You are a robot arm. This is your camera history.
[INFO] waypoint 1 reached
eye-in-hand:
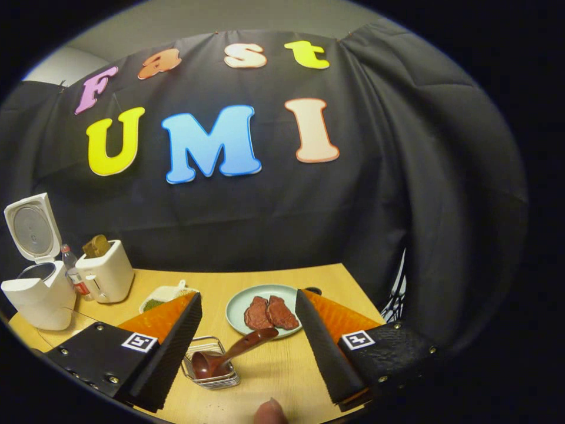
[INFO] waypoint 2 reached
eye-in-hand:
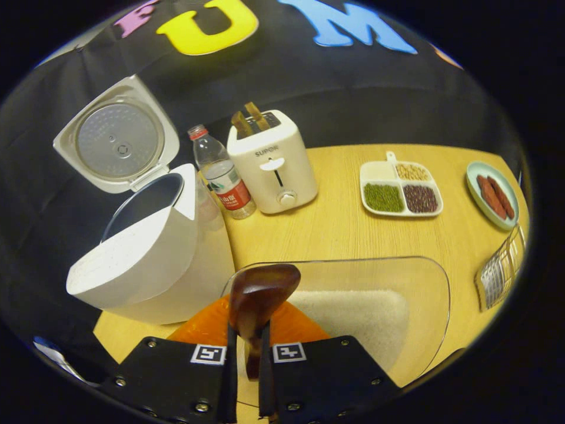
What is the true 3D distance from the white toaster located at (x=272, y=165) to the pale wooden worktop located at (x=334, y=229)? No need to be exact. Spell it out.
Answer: one hundred fifty-six millimetres
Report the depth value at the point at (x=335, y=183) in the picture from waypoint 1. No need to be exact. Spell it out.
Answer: six hundred seventy-six millimetres
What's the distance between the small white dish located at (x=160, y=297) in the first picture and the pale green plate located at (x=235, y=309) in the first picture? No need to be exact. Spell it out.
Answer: two hundred thirty-one millimetres
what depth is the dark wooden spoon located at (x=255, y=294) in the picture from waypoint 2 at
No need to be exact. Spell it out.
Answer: seventy-five millimetres
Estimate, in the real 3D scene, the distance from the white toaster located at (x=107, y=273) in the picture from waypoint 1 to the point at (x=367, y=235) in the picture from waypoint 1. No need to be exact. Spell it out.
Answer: nine hundred nine millimetres
